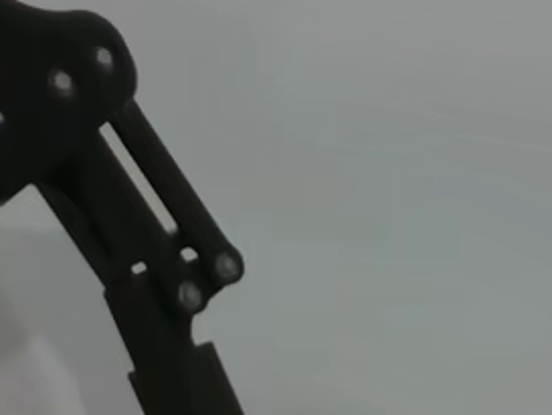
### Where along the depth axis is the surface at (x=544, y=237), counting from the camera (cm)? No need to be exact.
Roughly 40 centimeters

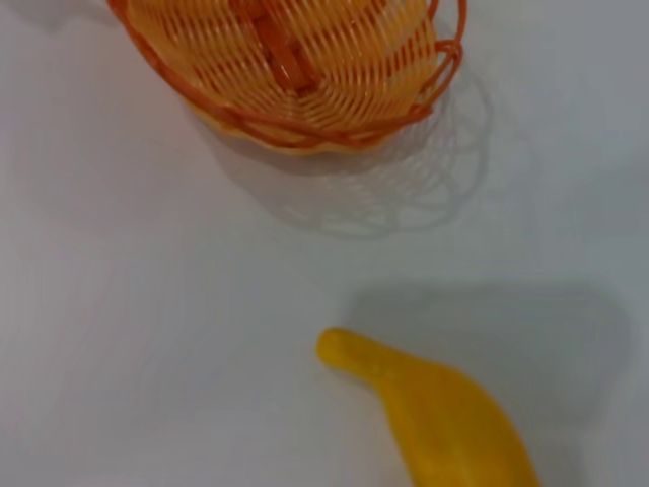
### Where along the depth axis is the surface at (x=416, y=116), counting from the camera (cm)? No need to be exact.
Roughly 21 centimeters

